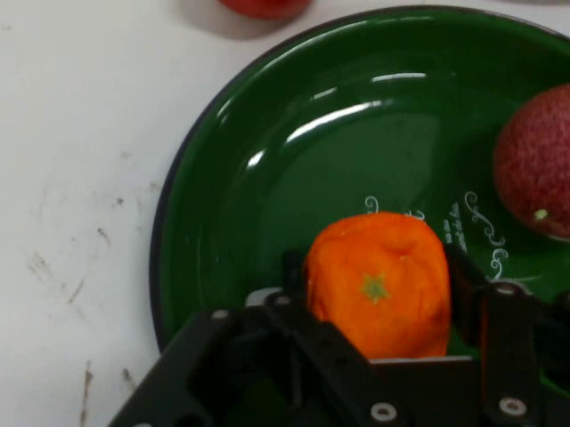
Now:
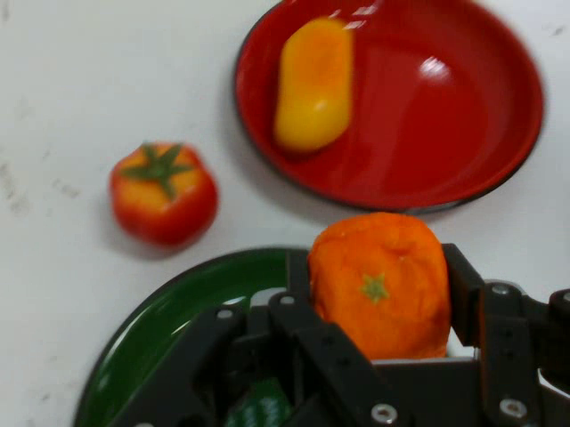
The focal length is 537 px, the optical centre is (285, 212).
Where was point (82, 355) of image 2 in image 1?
[158, 156]
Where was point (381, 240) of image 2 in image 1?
moved
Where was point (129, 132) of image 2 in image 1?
out of view
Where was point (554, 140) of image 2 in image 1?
out of view
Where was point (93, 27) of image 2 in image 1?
out of view
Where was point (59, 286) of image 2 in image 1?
[120, 70]
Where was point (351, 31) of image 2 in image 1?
out of view
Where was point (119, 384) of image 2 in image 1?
[215, 186]
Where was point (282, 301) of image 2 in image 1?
on the gripper
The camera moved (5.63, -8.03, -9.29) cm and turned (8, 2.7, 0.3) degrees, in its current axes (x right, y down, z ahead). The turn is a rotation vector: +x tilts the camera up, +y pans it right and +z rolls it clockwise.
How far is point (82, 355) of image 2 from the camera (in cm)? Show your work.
Match in image 1: (158, 156)
Lens distortion: small
With the camera's turn undone = (158, 156) rotated by (-8, -2.7, -0.3) degrees = (131, 232)
Parallax in y = 232 - 355 = -123 px
Pixels from centre = 232 - 212 = 20 px
Depth = (focal length * move down - pixels from centre * move ahead) / parallax = (537 * (-8.03) - 20 * (-9.29)) / (-123) = (-4312.11 - (-185.8)) / (-123) = -4126.31 / (-123) = 33.5 cm
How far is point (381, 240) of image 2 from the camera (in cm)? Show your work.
Match in image 1: it moved, so can't triangulate
Depth by eye ≈ 17.6 cm
